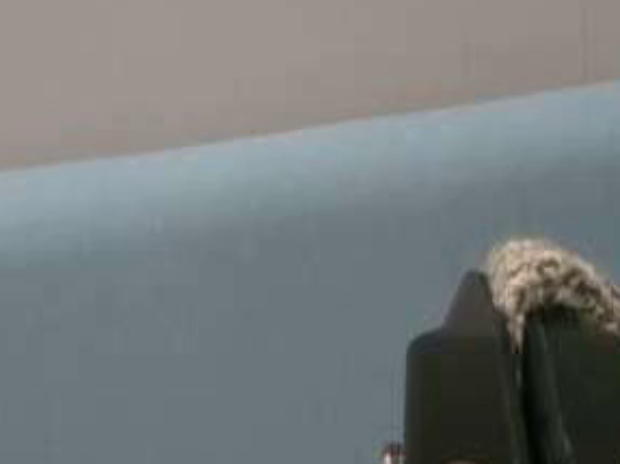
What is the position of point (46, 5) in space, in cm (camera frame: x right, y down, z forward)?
(-23.5, -15.3, 70.6)

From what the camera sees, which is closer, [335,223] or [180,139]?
[335,223]

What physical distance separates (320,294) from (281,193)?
0.221 ft

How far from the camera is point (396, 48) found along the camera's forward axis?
658 millimetres

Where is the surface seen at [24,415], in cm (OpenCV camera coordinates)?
(-23.4, 11.7, 62.4)

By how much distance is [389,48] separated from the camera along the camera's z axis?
659mm

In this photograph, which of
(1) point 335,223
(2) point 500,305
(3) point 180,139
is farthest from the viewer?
(3) point 180,139

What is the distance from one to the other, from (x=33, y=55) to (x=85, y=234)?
0.619 ft

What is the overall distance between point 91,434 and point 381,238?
27.6 centimetres

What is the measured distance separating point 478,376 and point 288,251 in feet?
1.493

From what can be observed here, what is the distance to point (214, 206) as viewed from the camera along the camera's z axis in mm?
579

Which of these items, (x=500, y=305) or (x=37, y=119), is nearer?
(x=500, y=305)

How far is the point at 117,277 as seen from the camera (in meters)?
0.592

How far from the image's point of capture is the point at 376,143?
570 mm

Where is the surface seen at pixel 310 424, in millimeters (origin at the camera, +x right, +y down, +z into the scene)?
(1, 119, 580)

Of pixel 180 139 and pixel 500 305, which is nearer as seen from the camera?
pixel 500 305

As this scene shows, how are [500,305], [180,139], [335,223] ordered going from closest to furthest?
[500,305], [335,223], [180,139]

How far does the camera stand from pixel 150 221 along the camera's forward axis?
0.587 m

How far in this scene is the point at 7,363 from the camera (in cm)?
62.0

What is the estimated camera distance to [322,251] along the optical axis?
558 mm

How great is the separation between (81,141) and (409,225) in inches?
13.75

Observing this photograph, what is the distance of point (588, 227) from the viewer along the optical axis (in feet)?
1.692

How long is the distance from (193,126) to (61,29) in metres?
0.133
